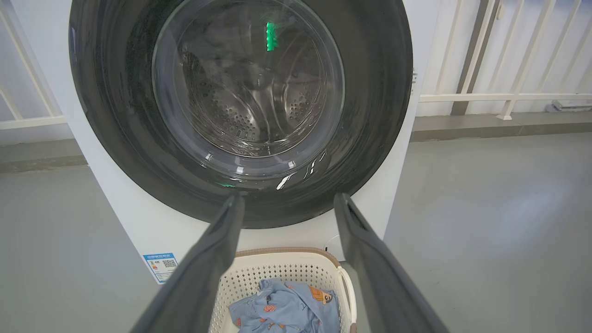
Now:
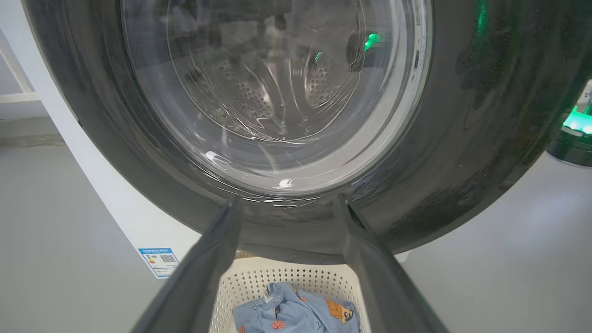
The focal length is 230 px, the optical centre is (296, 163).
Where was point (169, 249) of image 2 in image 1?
[171, 254]
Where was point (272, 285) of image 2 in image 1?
[263, 281]
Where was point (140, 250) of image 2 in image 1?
[145, 257]
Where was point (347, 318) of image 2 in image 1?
[327, 300]
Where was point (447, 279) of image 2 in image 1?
[415, 270]
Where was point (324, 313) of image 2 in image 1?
[308, 297]
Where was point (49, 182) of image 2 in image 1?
[45, 205]
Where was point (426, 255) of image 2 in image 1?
[397, 251]
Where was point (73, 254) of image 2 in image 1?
[75, 269]
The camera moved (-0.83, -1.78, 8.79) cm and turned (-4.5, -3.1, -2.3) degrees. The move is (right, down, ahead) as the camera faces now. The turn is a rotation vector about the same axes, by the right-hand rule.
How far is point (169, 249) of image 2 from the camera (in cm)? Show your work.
In image 1: (171, 254)
Lens distortion: small
Corrected for the turn = (171, 254) rotated by (4.5, 3.1, 2.3) degrees = (187, 227)
Parallax in y = 227 − 249 = -22 px
Pixels from centre = 227 − 163 = 64 px
Depth = (focal length × move down − pixels from centre × move ahead) / parallax = (230 × (-1.78) − 64 × 8.79) / (-22) = (-409.4 − 562.56) / (-22) = -971.96 / (-22) = 44.2 cm
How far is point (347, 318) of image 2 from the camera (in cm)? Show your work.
In image 1: (327, 300)
Lens distortion: small
Corrected for the turn = (327, 300) rotated by (4.5, 3.1, 2.3) degrees = (333, 279)
Parallax in y = 279 − 318 = -39 px
Pixels from centre = 279 − 163 = 116 px
Depth = (focal length × move down − pixels from centre × move ahead) / parallax = (230 × (-1.78) − 116 × 8.79) / (-39) = (-409.4 − 1019.64) / (-39) = -1429.04 / (-39) = 36.6 cm
